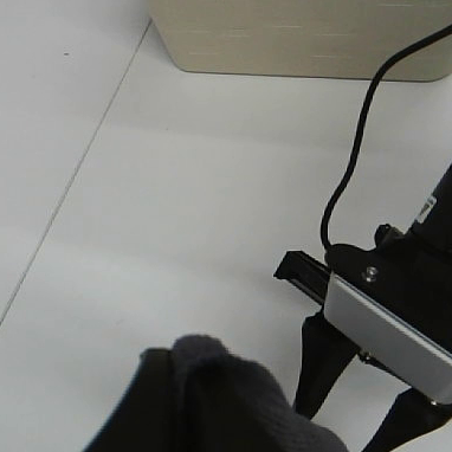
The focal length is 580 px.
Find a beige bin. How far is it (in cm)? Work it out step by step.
Location: (263, 26)
Edge pixels: (157, 28), (438, 28)
Size in pixels = 438 - 157 = 281 px
Real size ~ 27.6 cm
Depth = focal length * real size / size in pixels = 580 * 27.6 / 281 = 57.0 cm
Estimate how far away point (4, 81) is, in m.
0.774
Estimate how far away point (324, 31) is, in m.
0.563
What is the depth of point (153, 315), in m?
0.565
